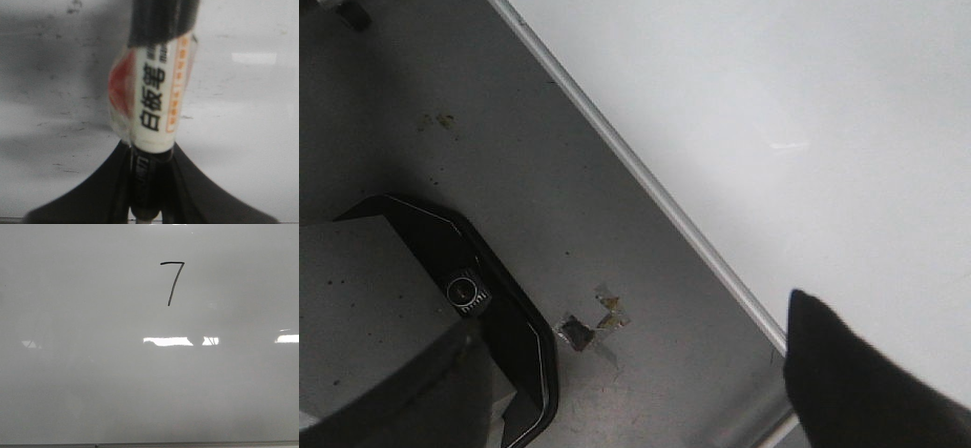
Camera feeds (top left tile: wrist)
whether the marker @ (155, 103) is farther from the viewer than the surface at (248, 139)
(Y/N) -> N
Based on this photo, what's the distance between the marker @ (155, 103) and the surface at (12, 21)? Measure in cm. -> Approximately 6.5 cm.
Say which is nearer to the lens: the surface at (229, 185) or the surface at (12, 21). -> The surface at (12, 21) is nearer the lens.
